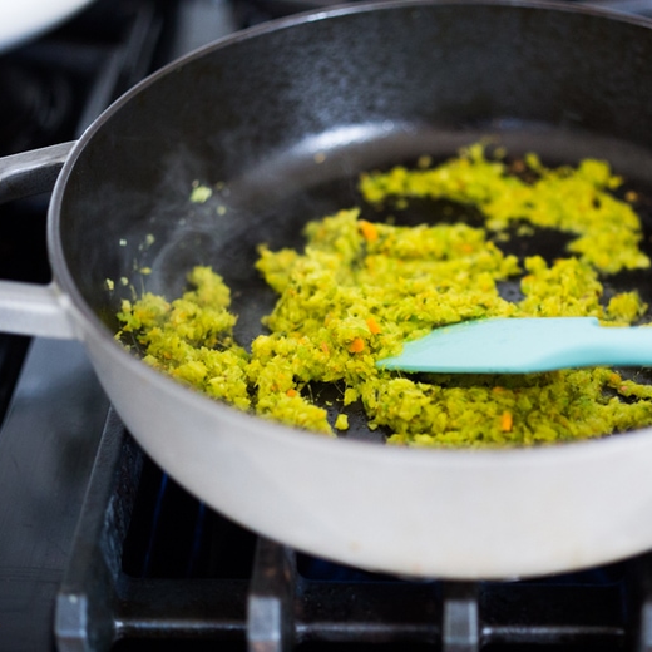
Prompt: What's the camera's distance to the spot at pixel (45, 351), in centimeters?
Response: It's 55.0 cm away.

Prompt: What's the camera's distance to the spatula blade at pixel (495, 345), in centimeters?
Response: It's 48.4 cm away.

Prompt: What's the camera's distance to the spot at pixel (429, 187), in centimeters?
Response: It's 64.6 cm away.

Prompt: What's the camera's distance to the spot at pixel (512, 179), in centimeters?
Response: It's 65.1 cm away.

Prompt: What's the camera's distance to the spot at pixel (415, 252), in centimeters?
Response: It's 59.4 cm away.

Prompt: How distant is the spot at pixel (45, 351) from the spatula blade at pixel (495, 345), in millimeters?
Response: Straight line: 199 mm.

